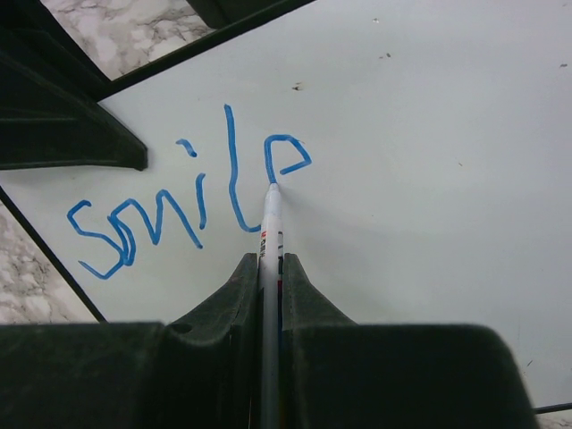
Depth ordering question: the point at (512, 31) in front of the point at (397, 298) relative to the camera?

Yes

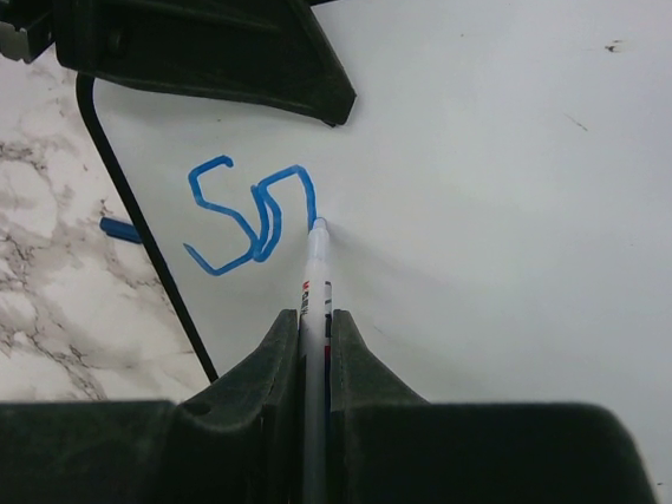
Depth ordering question: the point at (545, 165) in front of the point at (108, 394) relative to the camera?

Yes

